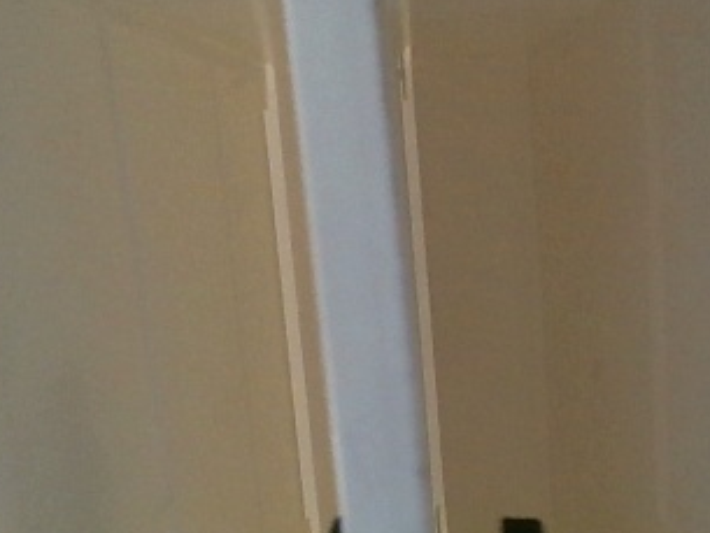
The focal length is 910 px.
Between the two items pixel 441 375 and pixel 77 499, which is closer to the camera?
pixel 77 499

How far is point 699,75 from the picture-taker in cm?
15.6

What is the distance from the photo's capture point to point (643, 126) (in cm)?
20.3

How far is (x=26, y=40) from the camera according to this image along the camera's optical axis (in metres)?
0.174

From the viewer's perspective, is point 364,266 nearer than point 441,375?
Yes

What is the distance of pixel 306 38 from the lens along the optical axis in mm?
116

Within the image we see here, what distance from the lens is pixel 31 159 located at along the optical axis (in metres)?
0.173

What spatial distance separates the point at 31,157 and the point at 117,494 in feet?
0.237

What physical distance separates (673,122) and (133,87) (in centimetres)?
12.9

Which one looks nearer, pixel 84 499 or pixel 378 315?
pixel 378 315

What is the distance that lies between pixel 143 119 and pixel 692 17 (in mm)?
135

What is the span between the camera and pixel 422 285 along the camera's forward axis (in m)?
0.126

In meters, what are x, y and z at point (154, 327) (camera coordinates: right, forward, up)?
(-0.048, 0.230, -0.015)

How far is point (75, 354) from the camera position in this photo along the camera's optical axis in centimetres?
18.4

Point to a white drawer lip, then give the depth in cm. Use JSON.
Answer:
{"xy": [371, 278], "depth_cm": 11.9}

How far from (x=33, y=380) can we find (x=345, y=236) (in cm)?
7.5

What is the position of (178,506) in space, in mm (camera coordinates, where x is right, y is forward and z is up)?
(-43, 234, -60)

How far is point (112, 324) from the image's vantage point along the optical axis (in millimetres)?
203
